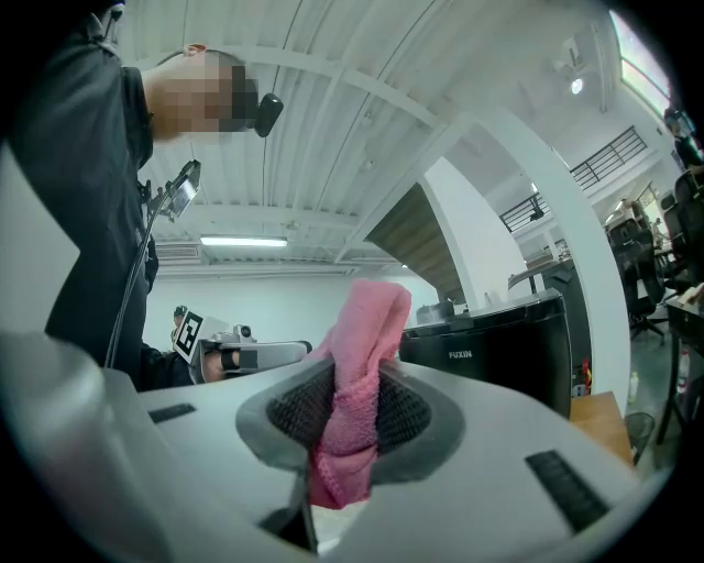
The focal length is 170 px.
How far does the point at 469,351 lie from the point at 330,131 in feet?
6.035

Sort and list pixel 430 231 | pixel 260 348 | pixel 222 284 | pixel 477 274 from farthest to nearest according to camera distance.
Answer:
1. pixel 222 284
2. pixel 430 231
3. pixel 477 274
4. pixel 260 348

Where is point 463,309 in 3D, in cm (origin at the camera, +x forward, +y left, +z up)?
(188.1, -146.5, -39.3)

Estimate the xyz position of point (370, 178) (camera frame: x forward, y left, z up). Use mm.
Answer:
(1867, -250, 1245)

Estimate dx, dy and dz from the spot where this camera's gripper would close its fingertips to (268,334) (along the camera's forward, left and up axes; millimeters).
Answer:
(2801, 1541, -1015)

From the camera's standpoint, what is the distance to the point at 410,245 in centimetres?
276.0

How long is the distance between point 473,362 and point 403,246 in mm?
2747

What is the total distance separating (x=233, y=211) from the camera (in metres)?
1.778

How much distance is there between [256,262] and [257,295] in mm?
666

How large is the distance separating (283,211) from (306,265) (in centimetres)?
137.4

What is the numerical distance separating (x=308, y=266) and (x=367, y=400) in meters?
3.312

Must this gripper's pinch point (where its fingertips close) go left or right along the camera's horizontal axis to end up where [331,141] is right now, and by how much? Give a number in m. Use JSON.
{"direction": "left", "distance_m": 0.170}

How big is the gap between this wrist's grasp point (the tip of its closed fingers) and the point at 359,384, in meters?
0.023

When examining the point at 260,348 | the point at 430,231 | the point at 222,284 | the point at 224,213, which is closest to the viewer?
the point at 260,348

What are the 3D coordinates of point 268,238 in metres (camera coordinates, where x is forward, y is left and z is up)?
(2.112, 1.109, 0.563)

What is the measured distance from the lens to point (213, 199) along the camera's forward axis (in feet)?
5.210

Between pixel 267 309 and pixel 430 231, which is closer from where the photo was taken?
pixel 430 231

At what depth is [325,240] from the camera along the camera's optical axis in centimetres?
300.7

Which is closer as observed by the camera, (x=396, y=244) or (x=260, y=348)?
(x=260, y=348)

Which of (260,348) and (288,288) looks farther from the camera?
(288,288)

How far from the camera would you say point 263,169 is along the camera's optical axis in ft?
4.771

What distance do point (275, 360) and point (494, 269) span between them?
228.0cm

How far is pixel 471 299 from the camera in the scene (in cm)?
122.1

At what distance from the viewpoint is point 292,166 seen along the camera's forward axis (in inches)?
59.64

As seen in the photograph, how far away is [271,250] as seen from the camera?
299.4cm

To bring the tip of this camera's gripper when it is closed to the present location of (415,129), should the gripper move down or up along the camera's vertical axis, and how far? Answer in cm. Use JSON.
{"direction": "up", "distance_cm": 154.5}

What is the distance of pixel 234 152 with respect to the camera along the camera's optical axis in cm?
116.4
